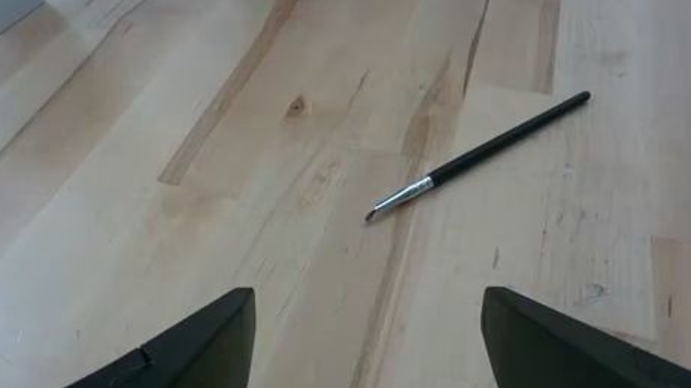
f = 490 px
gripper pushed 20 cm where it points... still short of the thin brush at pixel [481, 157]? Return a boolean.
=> False
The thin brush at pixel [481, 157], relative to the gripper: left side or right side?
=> right
